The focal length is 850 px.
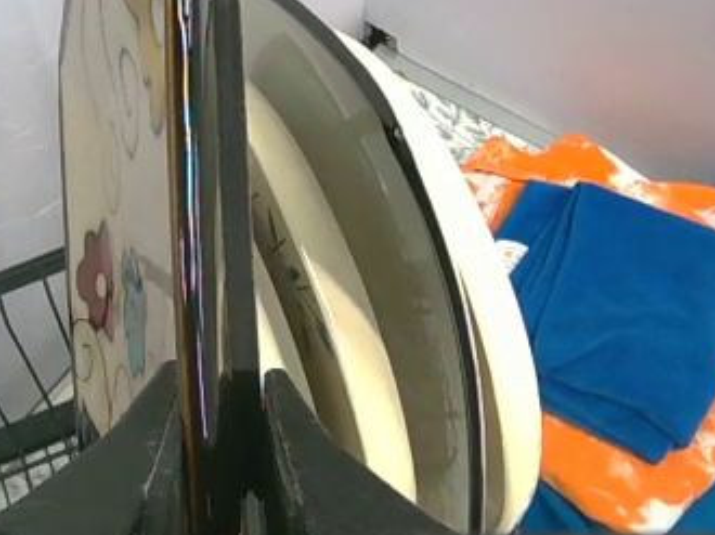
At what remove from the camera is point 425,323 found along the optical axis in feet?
0.74

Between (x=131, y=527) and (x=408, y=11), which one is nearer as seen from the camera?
(x=131, y=527)

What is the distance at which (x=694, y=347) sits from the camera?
561 millimetres

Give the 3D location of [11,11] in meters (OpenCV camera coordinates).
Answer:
(-0.177, -0.132, 0.418)

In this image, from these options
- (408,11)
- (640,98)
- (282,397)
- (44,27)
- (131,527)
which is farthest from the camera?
(408,11)

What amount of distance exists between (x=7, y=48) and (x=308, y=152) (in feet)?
0.88

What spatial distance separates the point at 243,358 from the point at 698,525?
1.693ft

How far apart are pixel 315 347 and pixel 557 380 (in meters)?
0.36

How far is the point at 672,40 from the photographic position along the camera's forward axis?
62.9cm

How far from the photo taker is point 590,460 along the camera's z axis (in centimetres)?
55.2

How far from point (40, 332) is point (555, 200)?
1.248ft

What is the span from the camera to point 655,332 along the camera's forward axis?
22.09 inches

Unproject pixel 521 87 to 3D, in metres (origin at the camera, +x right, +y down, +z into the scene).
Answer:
(0.135, -0.151, 0.745)

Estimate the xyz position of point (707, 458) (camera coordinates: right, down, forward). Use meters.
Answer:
(0.213, 0.118, 0.556)

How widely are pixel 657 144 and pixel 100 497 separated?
0.68 meters

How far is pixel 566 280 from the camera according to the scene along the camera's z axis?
1.922 ft

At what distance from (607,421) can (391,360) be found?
35.1 centimetres

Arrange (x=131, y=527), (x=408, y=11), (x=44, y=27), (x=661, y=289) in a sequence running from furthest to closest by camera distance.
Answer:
(x=408, y=11)
(x=661, y=289)
(x=44, y=27)
(x=131, y=527)

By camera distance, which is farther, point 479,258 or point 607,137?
point 607,137

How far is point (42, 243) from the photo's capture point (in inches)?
21.41

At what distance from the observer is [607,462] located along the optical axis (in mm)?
550

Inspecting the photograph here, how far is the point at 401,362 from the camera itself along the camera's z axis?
9.36 inches

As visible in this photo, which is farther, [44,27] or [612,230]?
[612,230]
